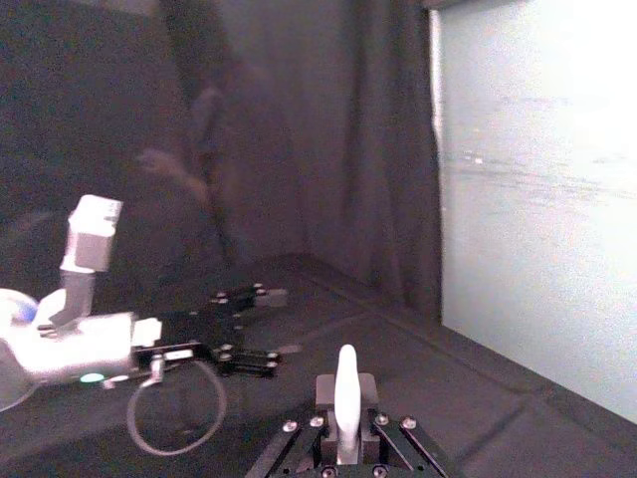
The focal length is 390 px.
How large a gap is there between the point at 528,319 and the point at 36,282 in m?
0.922

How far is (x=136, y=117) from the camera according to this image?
2.180ft

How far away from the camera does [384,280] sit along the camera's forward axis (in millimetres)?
941

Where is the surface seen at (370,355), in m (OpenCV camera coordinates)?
(0.069, 0.150, 0.509)

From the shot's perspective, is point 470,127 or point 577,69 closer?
point 577,69

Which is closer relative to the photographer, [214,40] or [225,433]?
[225,433]

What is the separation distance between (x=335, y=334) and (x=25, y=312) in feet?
1.192

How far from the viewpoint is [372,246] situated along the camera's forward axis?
2.999 ft

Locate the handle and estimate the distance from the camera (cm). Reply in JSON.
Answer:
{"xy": [345, 389], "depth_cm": 13.4}

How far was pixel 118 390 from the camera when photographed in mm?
478

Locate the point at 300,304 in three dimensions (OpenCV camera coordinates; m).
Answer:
(-0.029, 0.106, 0.644)

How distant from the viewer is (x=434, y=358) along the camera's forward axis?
0.491 meters

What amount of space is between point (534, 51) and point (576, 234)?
1.005 ft

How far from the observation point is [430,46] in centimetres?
75.5

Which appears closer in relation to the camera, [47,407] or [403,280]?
[47,407]

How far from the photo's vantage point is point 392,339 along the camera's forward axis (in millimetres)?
534

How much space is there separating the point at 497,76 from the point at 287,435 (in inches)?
29.13

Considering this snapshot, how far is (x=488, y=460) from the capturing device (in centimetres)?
35.9
